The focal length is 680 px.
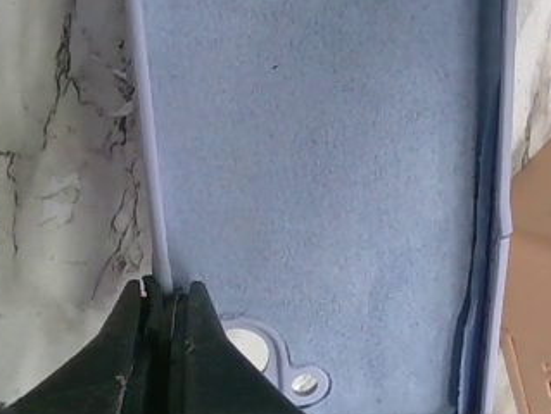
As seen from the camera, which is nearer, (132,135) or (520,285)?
(132,135)

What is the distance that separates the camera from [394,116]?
14.1cm

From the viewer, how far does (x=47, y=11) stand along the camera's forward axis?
0.525ft

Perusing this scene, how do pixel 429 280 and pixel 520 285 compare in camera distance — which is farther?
pixel 520 285

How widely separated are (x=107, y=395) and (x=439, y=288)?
93 mm

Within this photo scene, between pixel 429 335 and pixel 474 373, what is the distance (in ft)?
0.05

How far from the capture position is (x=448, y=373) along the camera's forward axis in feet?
0.54

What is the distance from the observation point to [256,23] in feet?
0.43

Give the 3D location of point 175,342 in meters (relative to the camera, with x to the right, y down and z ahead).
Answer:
(-0.015, 0.021, 0.102)

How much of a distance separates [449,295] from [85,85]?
103mm

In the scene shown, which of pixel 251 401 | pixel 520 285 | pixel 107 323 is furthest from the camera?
pixel 520 285

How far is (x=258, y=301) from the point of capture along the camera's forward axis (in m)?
0.15

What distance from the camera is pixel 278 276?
0.15 m

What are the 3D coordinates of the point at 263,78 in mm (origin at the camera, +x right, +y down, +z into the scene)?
(-3, -25, 135)

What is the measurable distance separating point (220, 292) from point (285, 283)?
1.5 cm

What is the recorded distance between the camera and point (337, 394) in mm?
163

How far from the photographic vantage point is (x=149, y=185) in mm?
138

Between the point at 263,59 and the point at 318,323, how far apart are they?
6.1cm

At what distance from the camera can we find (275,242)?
0.481ft

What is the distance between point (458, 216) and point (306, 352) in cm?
4.6

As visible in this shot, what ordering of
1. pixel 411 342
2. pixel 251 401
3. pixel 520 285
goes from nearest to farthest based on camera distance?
1. pixel 251 401
2. pixel 411 342
3. pixel 520 285

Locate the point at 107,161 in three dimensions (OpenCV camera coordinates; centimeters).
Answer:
(-4.6, -1.2, 18.0)
